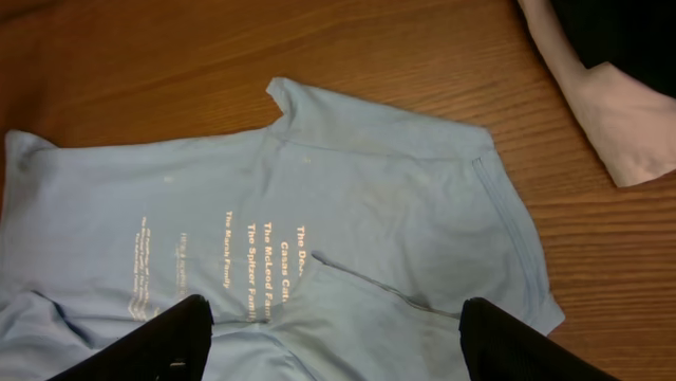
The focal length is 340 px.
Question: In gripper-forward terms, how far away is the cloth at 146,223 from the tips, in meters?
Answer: About 0.297 meters

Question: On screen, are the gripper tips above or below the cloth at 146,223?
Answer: Below

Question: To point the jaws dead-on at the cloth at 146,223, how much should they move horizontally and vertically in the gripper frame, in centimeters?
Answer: 23.8 centimeters left, then 14.6 centimeters down

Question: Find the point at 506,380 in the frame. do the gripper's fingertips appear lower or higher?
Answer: Higher

